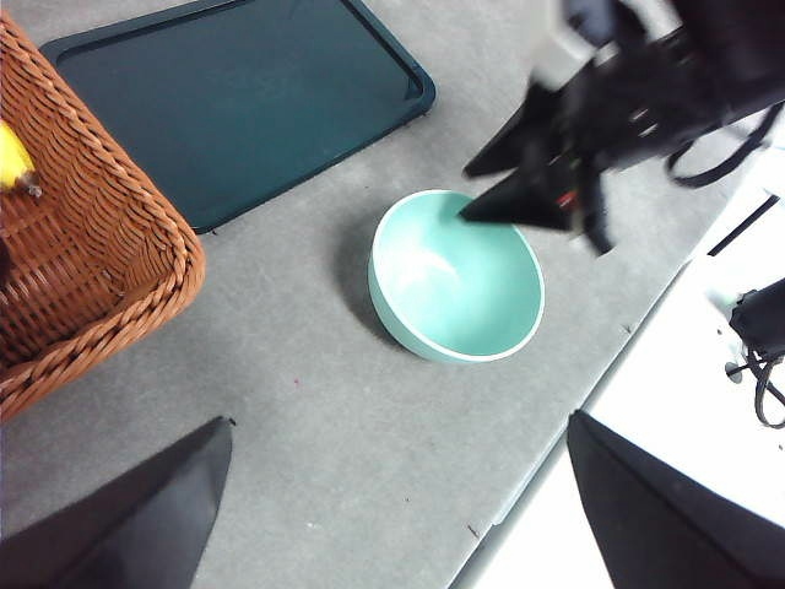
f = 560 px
### To get the tool pointing straight at the yellow banana at (x=17, y=171), which way do I go and by how much?
It needs 19.7 cm to the left and 3.1 cm up.

### Test item: indicate whether the green bowl at (x=456, y=282) is located left or right of the gripper.
Confirmed: right.

### The green bowl at (x=456, y=282) — how far ahead of the fingertips along the approach axis?
Approx. 29.2 cm.

### What's the camera's distance to the yellow banana at (x=17, y=171)?
Maybe 28.5 cm.

### left/right distance from the fingertips to the wicker basket at (x=107, y=258)
Probably 16.5 cm to the left.

### Tell me the distance between the camera and the wicker basket at (x=107, y=258).
31.3 cm, roughly.

